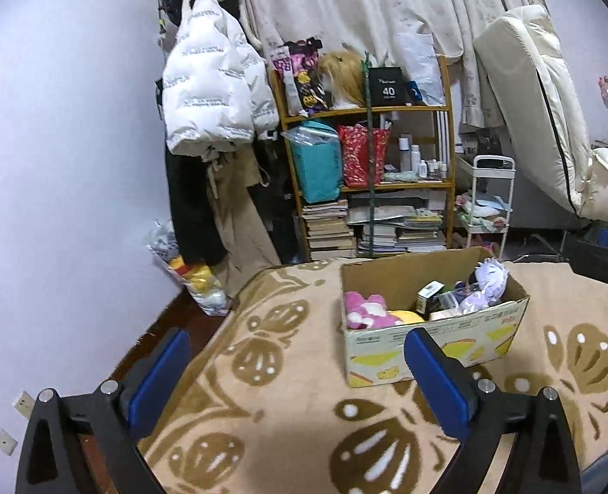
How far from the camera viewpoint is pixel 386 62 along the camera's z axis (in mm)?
874

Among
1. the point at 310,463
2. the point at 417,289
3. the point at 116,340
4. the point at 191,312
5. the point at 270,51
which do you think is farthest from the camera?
the point at 191,312

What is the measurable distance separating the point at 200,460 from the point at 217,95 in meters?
0.844

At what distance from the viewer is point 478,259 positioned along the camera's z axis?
362mm

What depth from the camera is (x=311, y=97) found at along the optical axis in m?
0.922

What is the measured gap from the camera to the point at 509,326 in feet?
0.820

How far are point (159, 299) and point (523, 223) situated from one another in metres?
2.024

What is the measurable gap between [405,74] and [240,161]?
0.777 m

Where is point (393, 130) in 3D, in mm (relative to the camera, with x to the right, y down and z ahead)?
(417, -542, 1095)

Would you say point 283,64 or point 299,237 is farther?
point 299,237

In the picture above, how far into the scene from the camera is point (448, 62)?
2.746ft

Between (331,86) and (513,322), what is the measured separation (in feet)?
3.426

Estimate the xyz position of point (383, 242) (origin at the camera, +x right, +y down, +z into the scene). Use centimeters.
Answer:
(35.7, -2.1, 115.2)

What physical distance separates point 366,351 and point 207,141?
66.6 cm

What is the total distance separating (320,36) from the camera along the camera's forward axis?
914mm

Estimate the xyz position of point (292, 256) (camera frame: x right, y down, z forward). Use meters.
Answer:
(-0.057, 0.047, 1.277)

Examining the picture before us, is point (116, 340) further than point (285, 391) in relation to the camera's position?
Yes

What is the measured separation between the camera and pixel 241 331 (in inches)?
18.32

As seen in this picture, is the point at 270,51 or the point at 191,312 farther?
the point at 191,312

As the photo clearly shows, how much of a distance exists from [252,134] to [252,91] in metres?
0.179

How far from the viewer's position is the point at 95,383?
0.682 m

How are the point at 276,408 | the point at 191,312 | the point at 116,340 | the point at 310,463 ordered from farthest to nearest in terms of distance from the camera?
the point at 191,312 → the point at 116,340 → the point at 276,408 → the point at 310,463

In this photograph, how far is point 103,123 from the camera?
738 millimetres
